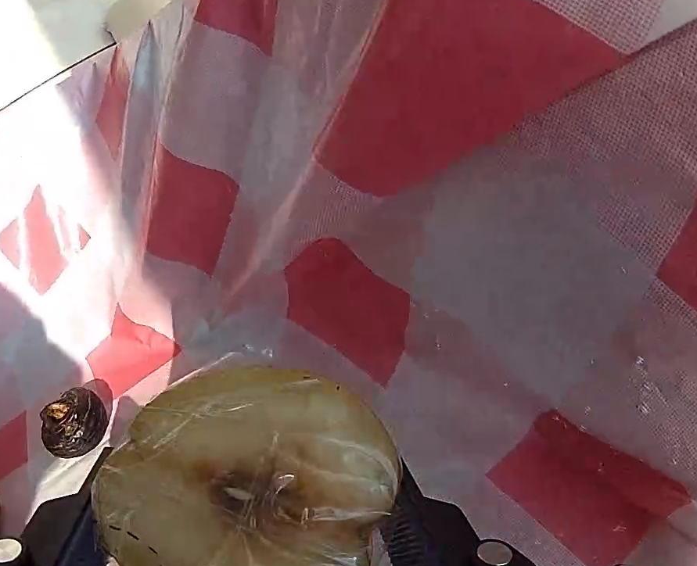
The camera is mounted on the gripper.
| deeper of point (x=511, y=287) and point (x=379, y=37) | point (x=511, y=287) |
| deeper of point (x=516, y=482) and point (x=594, y=167) | point (x=516, y=482) |
| deeper of point (x=30, y=457) and point (x=443, y=474) | point (x=30, y=457) |
| distance from camera to point (x=220, y=271) | 8.6 in |
| 3D dist point (x=516, y=482) to point (x=220, y=271) | 6.1 in |
